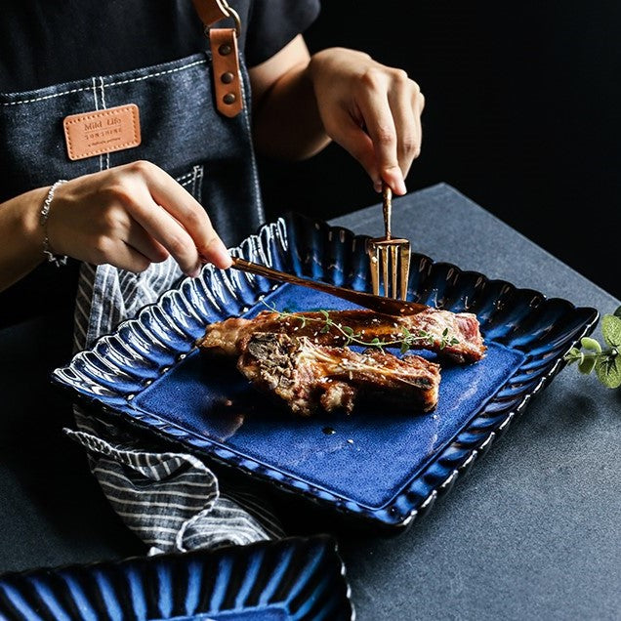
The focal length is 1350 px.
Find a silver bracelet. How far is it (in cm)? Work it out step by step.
Pixel: (45, 226)
Edge pixels: (50, 187), (51, 262)
Size in pixels = √((51 - 50)² + (262 - 187)²) = 75 px
Physical size ≈ 4.9 cm
Distance = focal length · physical size / size in pixels = 1350 · 4.9 / 75 = 88.2 cm
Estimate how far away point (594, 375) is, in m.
0.878
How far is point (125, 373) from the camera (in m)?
0.874
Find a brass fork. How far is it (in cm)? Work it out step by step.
Pixel: (389, 256)
Edge pixels: (384, 183), (393, 297)
Size in pixels = √((393 - 384)² + (297 - 183)²) = 114 px
Physical size ≈ 7.7 cm
Distance = focal length · physical size / size in pixels = 1350 · 7.7 / 114 = 91.2 cm
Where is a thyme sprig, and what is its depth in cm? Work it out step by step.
Pixel: (358, 336)
Edge pixels: (263, 301), (456, 344)
Size in pixels = √((456 - 263)² + (344 - 301)²) = 198 px
Physical size ≈ 12.6 cm
Distance = focal length · physical size / size in pixels = 1350 · 12.6 / 198 = 85.9 cm
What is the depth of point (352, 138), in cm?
99.0
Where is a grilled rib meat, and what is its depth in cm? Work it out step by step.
Pixel: (359, 323)
Edge pixels: (205, 331), (478, 331)
Size in pixels = 478 - 205 = 273 px
Physical size ≈ 17.6 cm
Distance = focal length · physical size / size in pixels = 1350 · 17.6 / 273 = 87.0 cm
